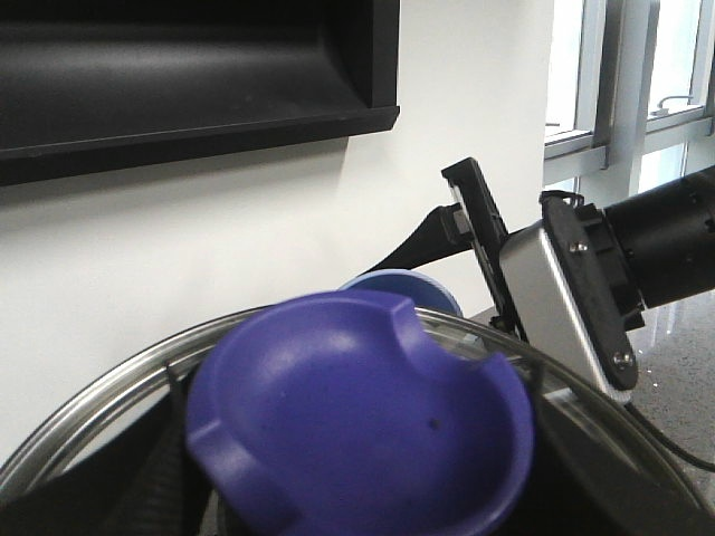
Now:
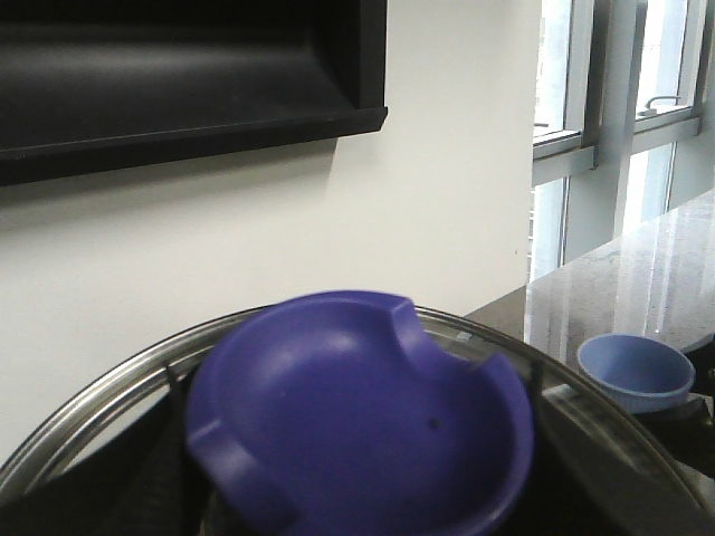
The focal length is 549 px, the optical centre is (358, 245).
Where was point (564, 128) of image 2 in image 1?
[575, 128]
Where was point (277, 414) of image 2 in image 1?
moved
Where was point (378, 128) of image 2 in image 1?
[389, 128]
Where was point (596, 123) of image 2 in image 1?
[607, 123]
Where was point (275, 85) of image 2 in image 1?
[286, 84]
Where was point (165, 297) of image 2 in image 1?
[175, 297]
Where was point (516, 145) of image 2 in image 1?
[528, 143]
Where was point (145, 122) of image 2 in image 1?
[156, 121]
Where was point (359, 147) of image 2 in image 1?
[370, 147]
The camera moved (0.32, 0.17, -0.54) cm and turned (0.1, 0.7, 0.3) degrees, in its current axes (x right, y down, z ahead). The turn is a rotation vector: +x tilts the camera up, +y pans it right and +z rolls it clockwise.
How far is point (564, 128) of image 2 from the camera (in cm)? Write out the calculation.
In image 1: (575, 128)
Lens distortion: small
Corrected for the turn = (575, 128) rotated by (-0.1, -0.7, -0.3) degrees = (567, 128)
Shift in x = 567 - 564 = 3 px, too small to triangulate
Estimated depth ≈ 154.3 cm
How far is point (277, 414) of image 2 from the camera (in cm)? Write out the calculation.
In image 1: it moved, so can't triangulate
Estimated depth ≈ 10.6 cm
